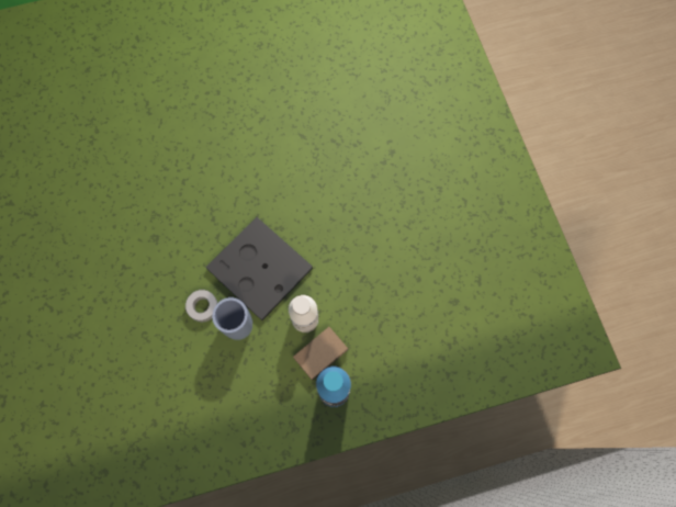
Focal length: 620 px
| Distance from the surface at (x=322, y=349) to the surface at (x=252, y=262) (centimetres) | 21.3 cm |
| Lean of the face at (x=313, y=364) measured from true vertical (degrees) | 90° |
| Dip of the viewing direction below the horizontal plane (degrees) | 73° |
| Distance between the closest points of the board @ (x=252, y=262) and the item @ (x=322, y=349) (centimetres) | 9.2 cm |
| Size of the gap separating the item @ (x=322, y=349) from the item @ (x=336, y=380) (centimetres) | 1.2 cm |
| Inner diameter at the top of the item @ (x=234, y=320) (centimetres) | 5.3 cm |
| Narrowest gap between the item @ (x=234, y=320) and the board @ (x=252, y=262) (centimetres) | 0.8 cm |
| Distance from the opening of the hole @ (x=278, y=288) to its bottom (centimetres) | 0.9 cm |
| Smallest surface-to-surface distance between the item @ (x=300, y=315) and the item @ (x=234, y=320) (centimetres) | 7.1 cm |
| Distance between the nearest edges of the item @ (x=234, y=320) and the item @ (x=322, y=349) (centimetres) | 9.4 cm |
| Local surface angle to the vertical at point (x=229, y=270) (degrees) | 85° |
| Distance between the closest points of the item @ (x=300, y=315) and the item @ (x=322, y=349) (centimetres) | 1.8 cm |
